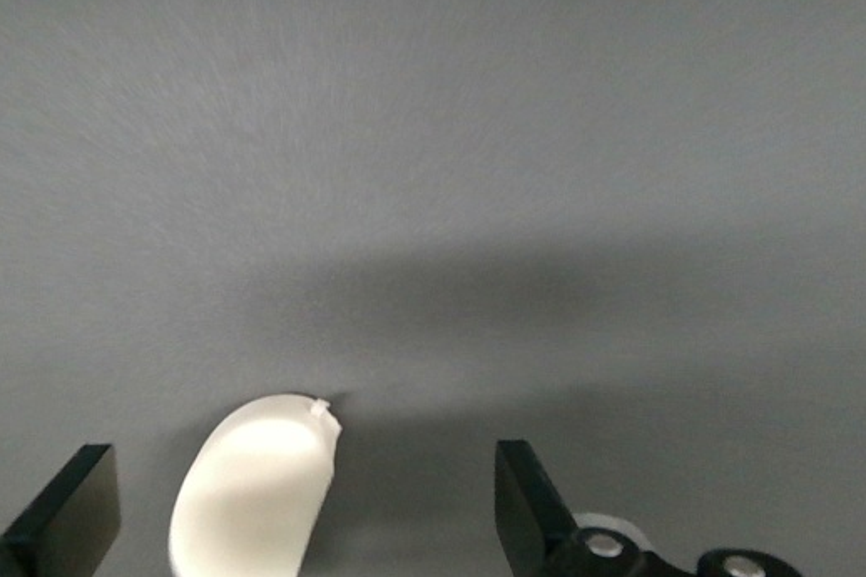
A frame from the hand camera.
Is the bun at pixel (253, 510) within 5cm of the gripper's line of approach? Yes
